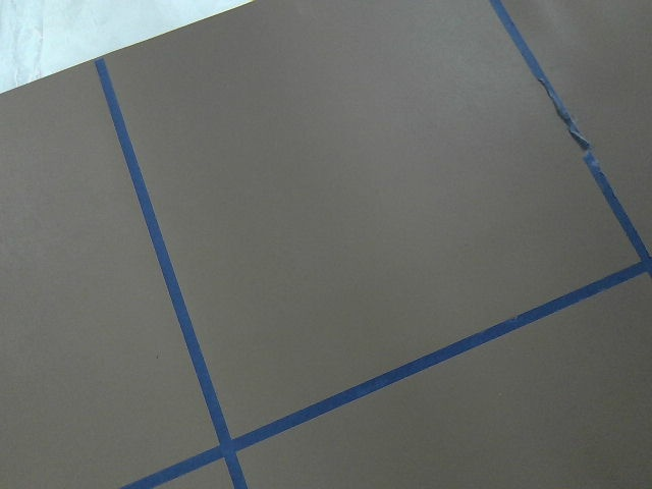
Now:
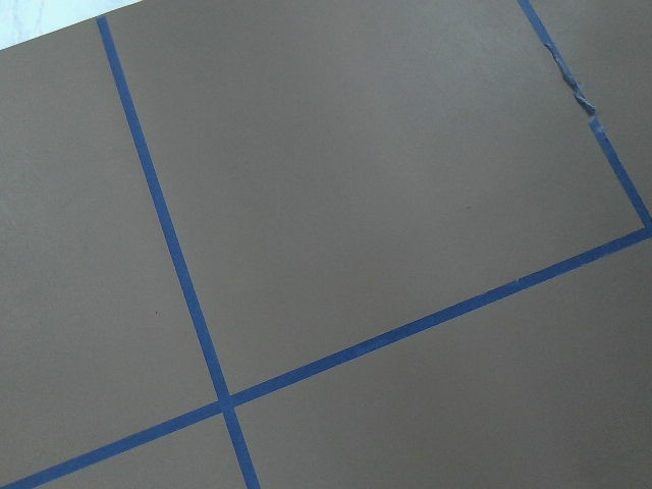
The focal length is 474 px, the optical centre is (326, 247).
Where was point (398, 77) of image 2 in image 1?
[393, 115]
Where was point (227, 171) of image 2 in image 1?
[226, 212]
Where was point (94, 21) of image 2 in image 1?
[92, 64]
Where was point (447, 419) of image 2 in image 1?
[449, 459]
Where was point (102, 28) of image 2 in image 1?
[100, 70]
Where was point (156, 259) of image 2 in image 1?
[156, 302]
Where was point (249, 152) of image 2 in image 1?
[246, 192]
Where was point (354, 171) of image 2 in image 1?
[351, 210]
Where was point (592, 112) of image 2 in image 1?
[586, 146]
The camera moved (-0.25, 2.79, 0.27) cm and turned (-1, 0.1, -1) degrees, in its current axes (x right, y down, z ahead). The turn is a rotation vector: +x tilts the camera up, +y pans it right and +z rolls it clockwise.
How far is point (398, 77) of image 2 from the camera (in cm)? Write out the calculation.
In image 1: (393, 115)
Lens distortion: small
Without the rotation = (393, 115) rotated by (1, -0.1, 1) degrees = (395, 107)
Disparity in y = 107 - 77 = 30 px
Pixels from centre = 107 - 247 = -140 px
Depth = (focal length * move down - pixels from centre * move ahead) / disparity = (474 * 2.79 - (-140) * 0.27) / 30 = (1322.46 - (-37.8)) / 30 = 1360.26 / 30 = 45.3 cm
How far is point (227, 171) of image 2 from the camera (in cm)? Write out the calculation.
In image 1: (226, 212)
Lens distortion: small
Without the rotation = (226, 212) rotated by (1, -0.1, 1) degrees = (226, 202)
Disparity in y = 202 - 171 = 31 px
Pixels from centre = 202 - 247 = -45 px
Depth = (focal length * move down - pixels from centre * move ahead) / disparity = (474 * 2.79 - (-45) * 0.27) / 31 = (1322.46 - (-12.15)) / 31 = 1334.61 / 31 = 43.1 cm
